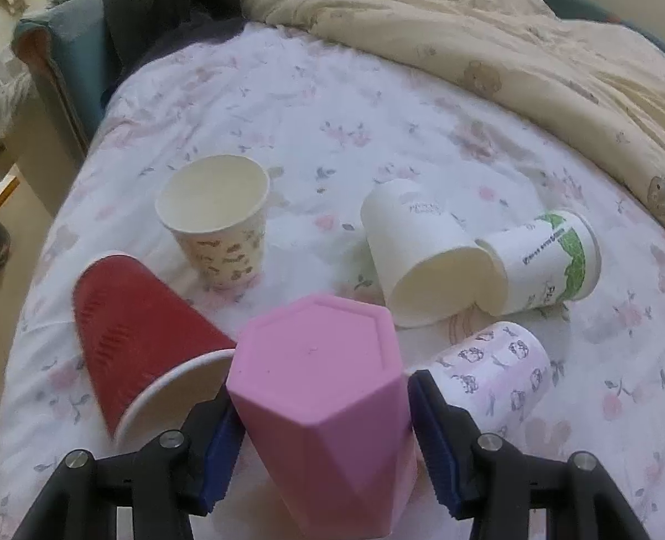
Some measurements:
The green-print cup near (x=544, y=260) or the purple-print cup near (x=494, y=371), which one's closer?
The purple-print cup.
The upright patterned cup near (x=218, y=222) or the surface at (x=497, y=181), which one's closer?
The upright patterned cup near (x=218, y=222).
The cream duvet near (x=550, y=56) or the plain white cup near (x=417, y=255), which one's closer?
The plain white cup.
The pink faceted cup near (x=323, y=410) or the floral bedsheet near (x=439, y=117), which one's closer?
The pink faceted cup.
